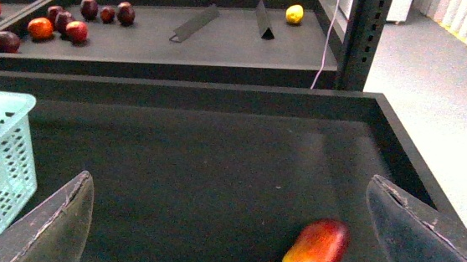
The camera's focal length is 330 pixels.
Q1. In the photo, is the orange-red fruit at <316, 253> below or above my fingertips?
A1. below

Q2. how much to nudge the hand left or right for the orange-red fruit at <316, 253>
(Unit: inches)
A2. right by 5.8

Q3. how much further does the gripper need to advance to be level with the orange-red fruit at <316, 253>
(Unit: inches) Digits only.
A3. 8.6

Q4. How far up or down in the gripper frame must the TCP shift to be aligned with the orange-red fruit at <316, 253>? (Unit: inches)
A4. down by 12.7

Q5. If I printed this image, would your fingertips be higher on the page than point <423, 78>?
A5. no

